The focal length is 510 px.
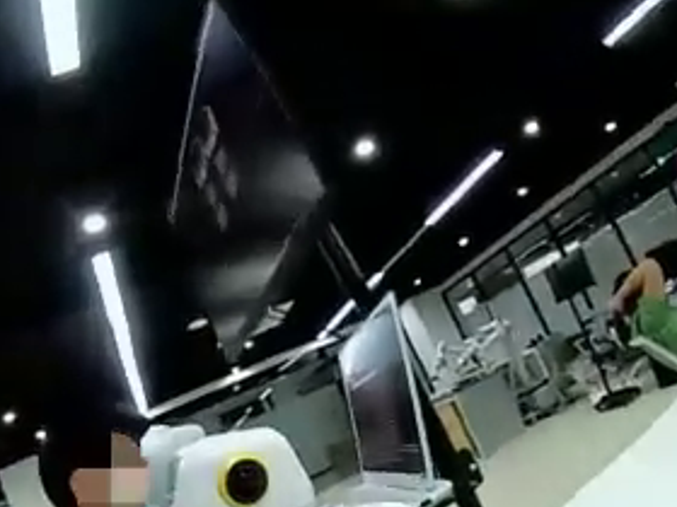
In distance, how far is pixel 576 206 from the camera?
541.3cm

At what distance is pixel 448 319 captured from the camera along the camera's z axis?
18.623 ft

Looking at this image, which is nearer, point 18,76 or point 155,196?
point 18,76

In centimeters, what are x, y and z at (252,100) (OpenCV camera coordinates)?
(-10.1, -19.6, 61.1)

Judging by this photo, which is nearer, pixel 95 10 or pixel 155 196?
pixel 95 10

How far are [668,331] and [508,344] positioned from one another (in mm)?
3581

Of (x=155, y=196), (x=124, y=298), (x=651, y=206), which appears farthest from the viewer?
(x=651, y=206)

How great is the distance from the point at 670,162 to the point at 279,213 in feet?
17.597

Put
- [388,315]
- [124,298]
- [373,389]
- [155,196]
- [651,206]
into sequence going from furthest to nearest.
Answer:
[651,206], [124,298], [155,196], [373,389], [388,315]

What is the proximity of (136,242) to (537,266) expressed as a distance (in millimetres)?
4272

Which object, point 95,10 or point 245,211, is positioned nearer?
point 245,211

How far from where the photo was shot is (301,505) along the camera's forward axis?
235 millimetres

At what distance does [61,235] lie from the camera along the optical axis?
263.4cm

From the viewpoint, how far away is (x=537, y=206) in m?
5.696

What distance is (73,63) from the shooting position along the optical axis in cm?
163.5

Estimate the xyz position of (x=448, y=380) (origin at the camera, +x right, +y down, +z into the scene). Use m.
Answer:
(1.196, 1.330, 5.272)

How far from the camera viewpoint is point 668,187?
4556 millimetres

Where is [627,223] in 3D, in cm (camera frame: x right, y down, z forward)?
(312.1, -52.9, 496.0)

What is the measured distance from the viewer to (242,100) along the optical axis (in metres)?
0.629

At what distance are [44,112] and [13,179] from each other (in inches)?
17.22

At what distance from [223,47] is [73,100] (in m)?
1.705

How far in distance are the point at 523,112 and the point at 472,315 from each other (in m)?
2.452

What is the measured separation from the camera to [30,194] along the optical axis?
89.08 inches
